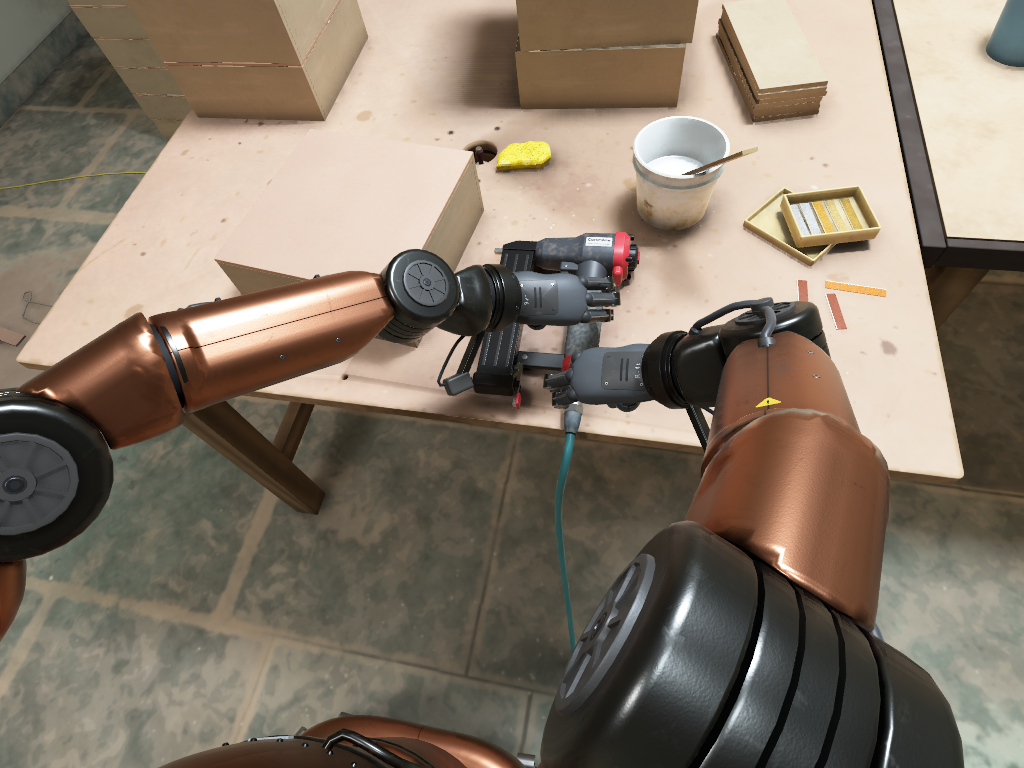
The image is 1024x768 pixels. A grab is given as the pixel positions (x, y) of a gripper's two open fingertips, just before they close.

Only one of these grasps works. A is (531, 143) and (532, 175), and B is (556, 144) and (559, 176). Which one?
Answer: A

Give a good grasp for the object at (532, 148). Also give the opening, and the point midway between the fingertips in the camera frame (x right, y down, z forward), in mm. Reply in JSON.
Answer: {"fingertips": [[495, 161], [554, 160]], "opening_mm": 90, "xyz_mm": [20, -340, 902]}

